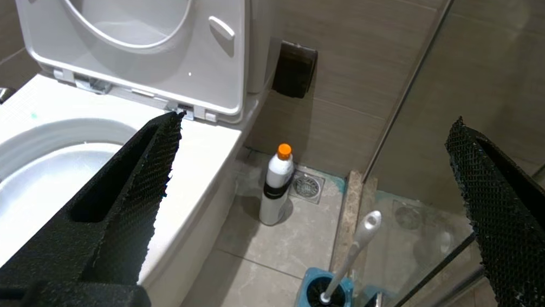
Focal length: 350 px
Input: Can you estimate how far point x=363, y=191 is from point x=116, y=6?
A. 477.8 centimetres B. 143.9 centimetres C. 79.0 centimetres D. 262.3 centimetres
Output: C
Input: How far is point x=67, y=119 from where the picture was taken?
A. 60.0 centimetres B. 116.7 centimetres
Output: A
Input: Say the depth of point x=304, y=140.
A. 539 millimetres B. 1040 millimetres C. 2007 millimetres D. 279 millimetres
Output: B
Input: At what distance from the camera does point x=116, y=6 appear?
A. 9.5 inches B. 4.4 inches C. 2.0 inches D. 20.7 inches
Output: D
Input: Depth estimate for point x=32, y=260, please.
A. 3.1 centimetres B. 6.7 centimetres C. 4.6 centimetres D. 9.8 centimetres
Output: B
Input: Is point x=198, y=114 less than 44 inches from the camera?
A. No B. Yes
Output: B
